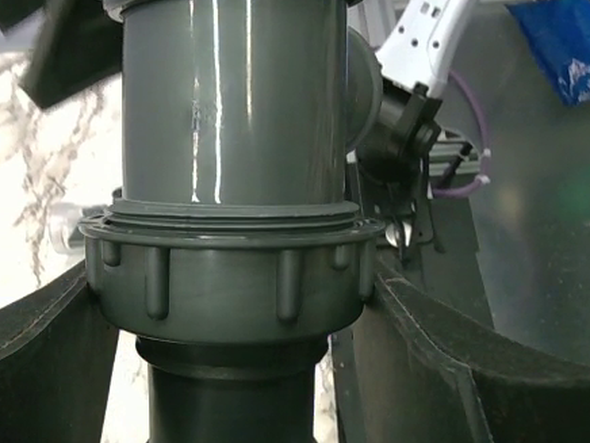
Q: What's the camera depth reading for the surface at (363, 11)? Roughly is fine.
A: Estimated at 0.74 metres.
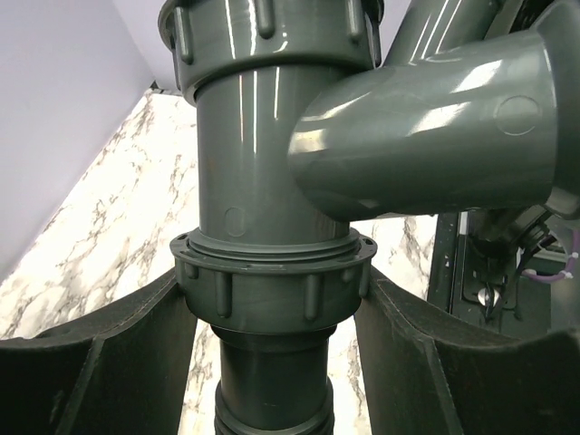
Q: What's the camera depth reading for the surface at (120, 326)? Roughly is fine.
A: Estimated at 0.08 metres.
